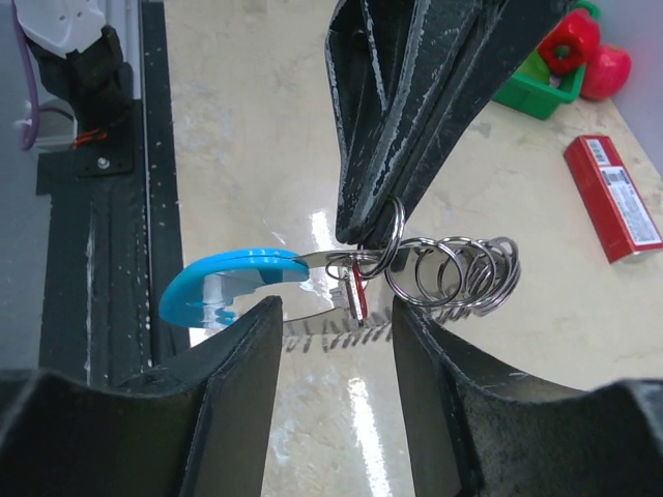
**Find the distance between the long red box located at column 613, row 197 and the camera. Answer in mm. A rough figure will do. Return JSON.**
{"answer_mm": 538}

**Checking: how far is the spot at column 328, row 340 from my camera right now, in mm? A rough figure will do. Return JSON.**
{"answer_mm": 466}

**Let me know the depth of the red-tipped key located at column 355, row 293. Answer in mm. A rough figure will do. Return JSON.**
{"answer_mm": 126}

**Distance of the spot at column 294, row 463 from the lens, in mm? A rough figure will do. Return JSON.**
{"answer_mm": 411}

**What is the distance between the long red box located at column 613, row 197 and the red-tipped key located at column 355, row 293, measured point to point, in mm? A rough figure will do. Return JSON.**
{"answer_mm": 554}

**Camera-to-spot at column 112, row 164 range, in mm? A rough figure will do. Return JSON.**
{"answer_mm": 528}

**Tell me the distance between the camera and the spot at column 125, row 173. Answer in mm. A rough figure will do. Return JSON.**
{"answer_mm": 528}

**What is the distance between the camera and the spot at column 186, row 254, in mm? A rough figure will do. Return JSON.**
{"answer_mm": 496}

